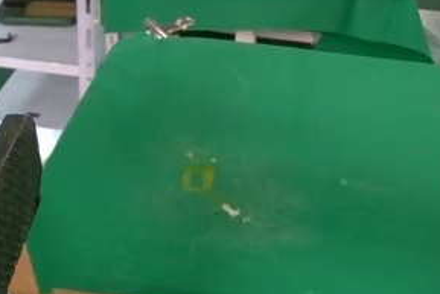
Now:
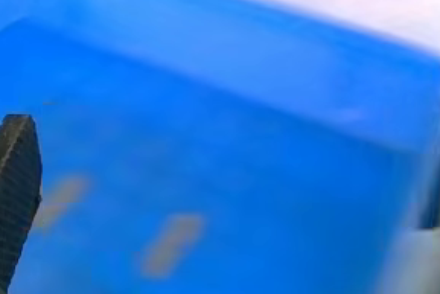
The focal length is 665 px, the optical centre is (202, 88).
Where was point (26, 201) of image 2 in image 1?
on the gripper
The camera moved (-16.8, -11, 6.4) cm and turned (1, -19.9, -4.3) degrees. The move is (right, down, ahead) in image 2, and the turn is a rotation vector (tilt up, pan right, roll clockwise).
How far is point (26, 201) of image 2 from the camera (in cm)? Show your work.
In image 1: it moves with the camera, so can't triangulate
Depth ≈ 14.3 cm
